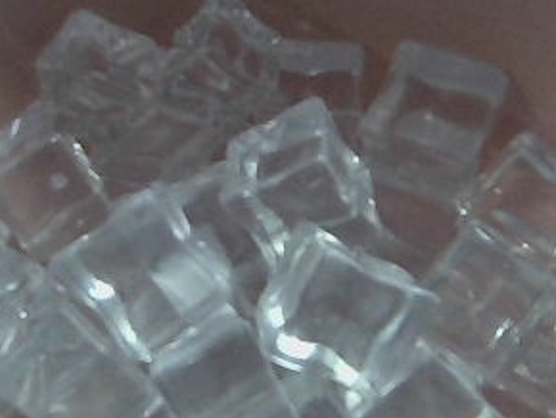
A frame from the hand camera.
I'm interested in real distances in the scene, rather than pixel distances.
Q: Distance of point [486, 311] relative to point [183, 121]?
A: 7 centimetres
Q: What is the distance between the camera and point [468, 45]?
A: 17 centimetres
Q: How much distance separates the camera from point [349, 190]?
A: 17 centimetres
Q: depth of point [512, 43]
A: 17 centimetres
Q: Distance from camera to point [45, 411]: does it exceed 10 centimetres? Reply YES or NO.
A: YES
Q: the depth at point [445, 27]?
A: 17 centimetres
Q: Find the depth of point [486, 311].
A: 18 centimetres
